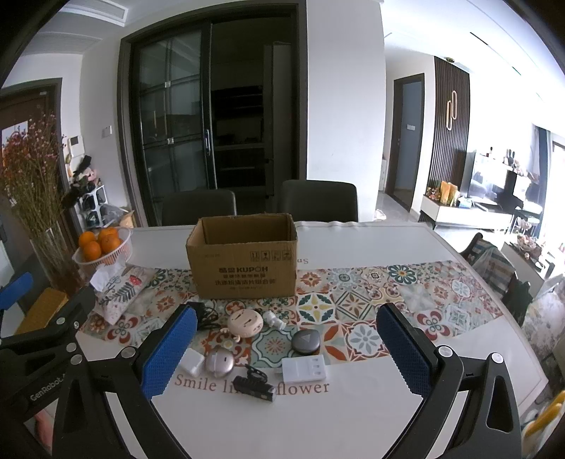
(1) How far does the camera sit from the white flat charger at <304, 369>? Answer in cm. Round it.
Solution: 33
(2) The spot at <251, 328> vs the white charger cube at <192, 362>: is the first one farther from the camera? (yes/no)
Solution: yes
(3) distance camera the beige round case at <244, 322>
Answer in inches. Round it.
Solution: 16
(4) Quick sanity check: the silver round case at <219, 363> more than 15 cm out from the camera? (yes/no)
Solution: yes
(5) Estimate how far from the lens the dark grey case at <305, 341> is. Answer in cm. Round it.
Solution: 37
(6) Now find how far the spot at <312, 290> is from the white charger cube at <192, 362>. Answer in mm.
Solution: 328
